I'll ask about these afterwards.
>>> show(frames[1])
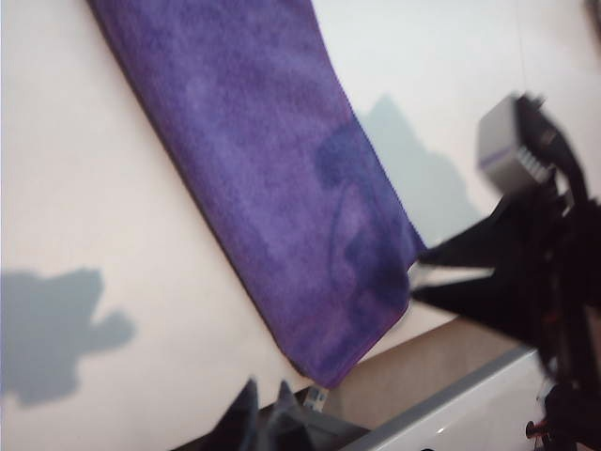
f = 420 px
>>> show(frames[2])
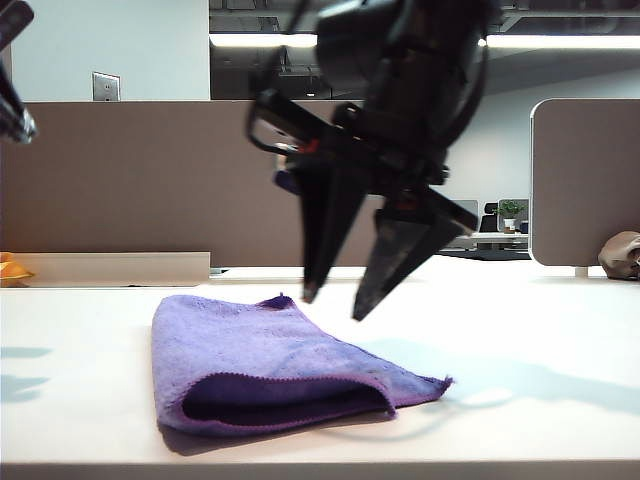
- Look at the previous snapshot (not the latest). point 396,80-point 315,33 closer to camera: point 315,33
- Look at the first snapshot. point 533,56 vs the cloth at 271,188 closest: the cloth at 271,188
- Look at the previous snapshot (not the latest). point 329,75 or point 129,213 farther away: point 329,75
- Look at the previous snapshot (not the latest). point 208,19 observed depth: 0.26 meters
